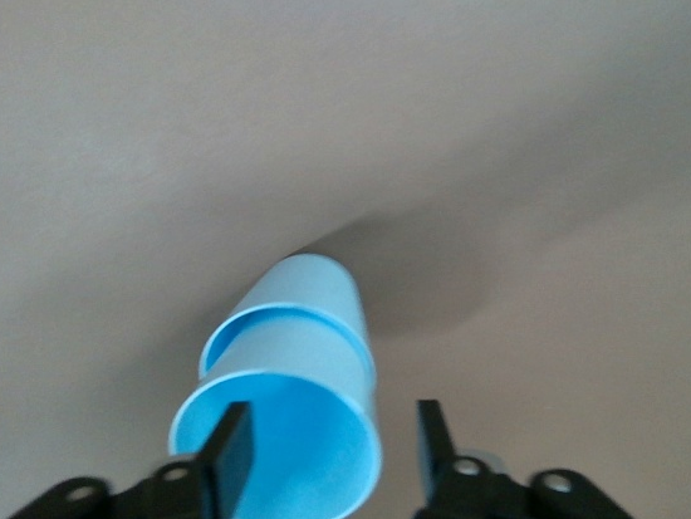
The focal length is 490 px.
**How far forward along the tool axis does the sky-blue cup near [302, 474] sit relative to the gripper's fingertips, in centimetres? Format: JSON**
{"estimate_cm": 1.3}

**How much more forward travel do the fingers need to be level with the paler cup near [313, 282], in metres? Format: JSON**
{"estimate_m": 0.067}

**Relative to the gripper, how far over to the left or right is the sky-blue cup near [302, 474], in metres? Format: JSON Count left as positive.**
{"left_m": 0.013}

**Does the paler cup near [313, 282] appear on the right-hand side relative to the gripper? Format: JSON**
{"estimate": false}

